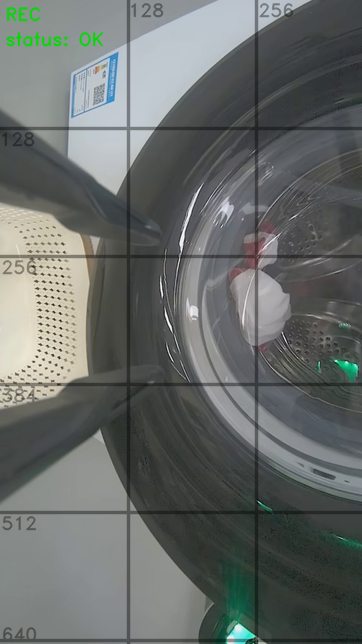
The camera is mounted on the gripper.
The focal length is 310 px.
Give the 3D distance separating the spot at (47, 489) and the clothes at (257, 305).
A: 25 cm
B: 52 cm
B
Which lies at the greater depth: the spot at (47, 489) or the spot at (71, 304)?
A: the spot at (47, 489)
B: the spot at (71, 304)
A
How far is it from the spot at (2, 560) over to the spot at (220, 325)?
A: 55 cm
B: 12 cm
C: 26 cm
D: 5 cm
A
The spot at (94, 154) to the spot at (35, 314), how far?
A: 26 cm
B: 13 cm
A
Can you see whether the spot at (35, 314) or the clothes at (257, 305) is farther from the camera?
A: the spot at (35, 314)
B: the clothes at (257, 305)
A
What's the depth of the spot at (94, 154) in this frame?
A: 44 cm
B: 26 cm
A
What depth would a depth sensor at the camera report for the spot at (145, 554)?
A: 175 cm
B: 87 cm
B
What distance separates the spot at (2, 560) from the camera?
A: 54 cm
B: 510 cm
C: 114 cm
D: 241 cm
A
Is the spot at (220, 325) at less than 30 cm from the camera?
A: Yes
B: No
B
